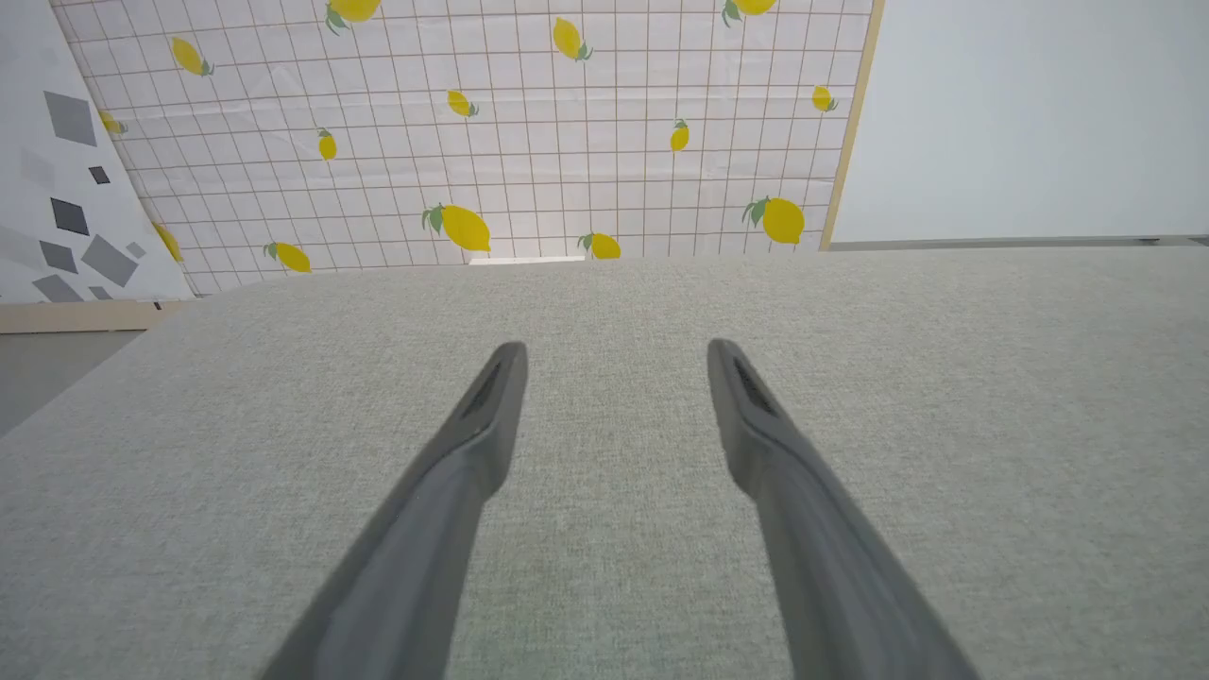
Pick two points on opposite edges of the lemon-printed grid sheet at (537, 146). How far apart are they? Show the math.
Physical size ≈ 126.2 cm
Edges: (114, 146), (842, 146)
Size in the image = 842 - 114 = 728 px
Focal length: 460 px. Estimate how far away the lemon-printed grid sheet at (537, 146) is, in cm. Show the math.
Distance from the camera = focal length * physical size / size in the image = 460 * 126.2 / 728 = 79.7 cm
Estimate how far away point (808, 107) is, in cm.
76.5
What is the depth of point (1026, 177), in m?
0.980
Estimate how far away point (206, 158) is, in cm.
77.9
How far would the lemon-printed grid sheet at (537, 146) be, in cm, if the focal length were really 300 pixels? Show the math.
Distance from the camera = focal length * physical size / size in the image = 300 * 126.2 / 728 = 52.0 cm
